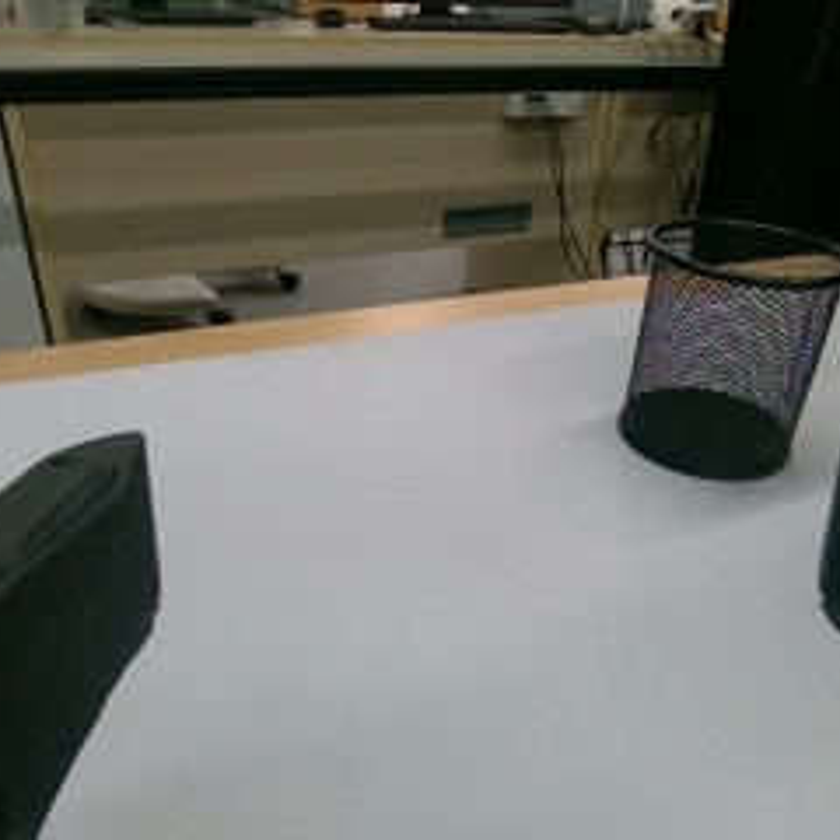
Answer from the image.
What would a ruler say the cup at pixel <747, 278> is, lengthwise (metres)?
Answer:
0.125
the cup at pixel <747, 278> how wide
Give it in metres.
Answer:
0.075
